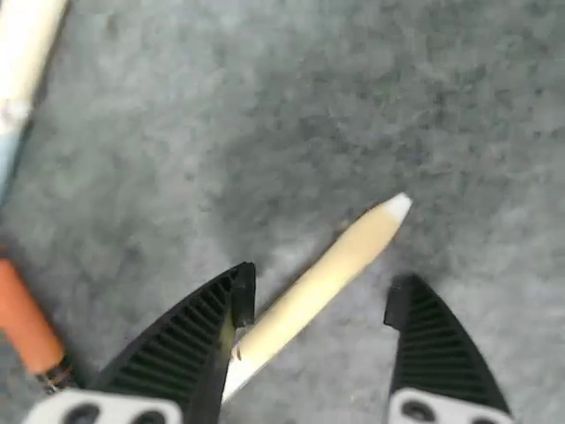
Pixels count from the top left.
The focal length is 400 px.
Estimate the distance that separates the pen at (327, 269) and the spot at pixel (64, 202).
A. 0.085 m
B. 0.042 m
A. 0.085 m

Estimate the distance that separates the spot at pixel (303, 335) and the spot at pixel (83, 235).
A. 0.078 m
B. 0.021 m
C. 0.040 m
A. 0.078 m

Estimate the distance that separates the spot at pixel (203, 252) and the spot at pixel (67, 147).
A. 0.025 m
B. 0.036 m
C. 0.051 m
C. 0.051 m

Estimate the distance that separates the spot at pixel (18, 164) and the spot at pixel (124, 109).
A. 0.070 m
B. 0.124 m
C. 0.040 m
C. 0.040 m

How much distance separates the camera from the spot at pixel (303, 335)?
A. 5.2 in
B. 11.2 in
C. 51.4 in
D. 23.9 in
A. 5.2 in

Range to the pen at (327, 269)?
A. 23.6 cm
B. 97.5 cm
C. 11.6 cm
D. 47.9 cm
C. 11.6 cm

